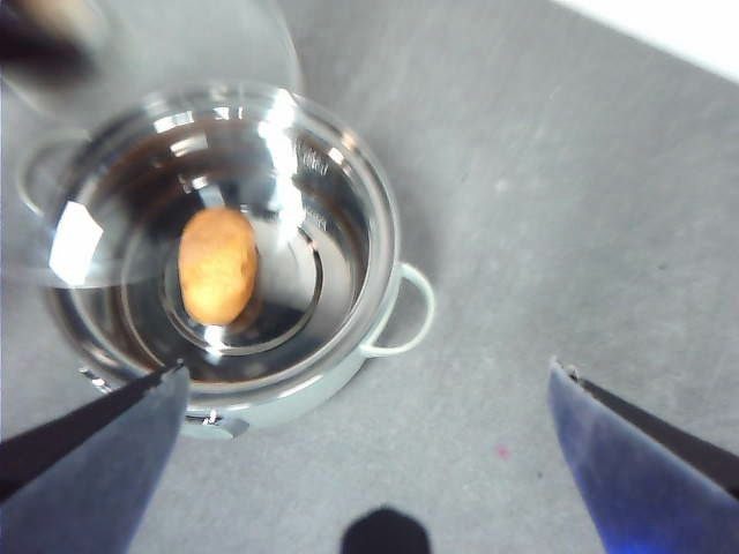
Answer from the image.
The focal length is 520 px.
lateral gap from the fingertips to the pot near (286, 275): left 0.083 m
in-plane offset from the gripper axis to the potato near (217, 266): left 0.116 m; down 0.057 m
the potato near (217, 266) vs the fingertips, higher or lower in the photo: higher
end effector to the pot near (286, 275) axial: 0.327 m
